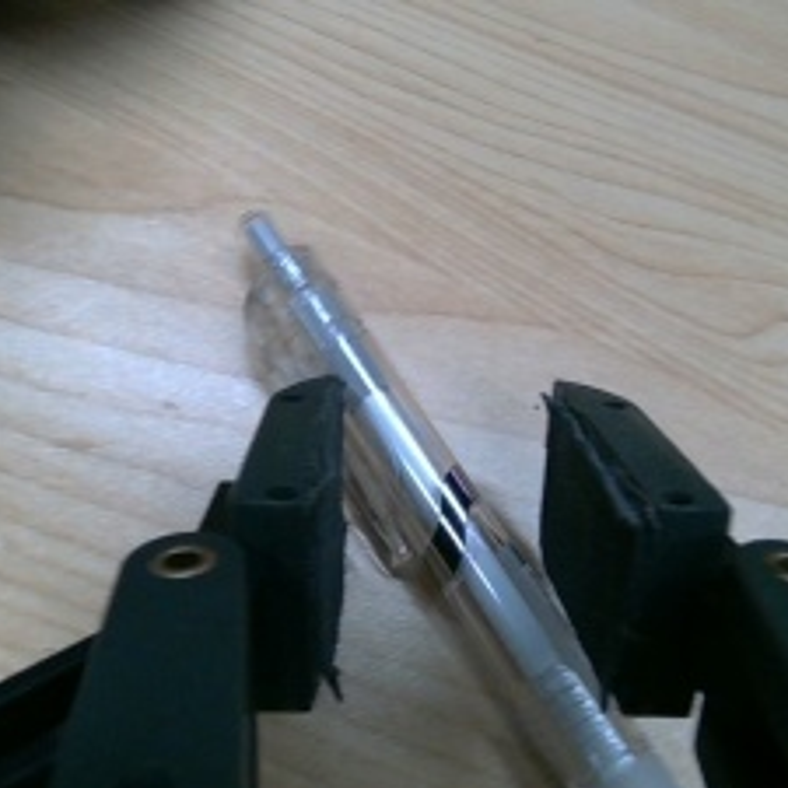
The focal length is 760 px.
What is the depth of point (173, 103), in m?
0.141
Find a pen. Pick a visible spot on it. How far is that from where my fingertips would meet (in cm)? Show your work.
Where the fingertips would meet: at (444, 464), depth ≈ 11.2 cm
Pen: at (425, 516), depth ≈ 9.1 cm
Forward = object depth - fingertip depth = 9.1 - 11.2 = -2.1 cm
Right of the fingertips ≈ -0.4 cm
Down from the fingertips ≈ 0.5 cm
Straight-line distance = √(forward² + right² + down²) = √((-2.1)² + (-0.4)² + 0.5²) = 2.2 cm
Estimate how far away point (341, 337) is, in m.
0.101
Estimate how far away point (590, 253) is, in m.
0.140
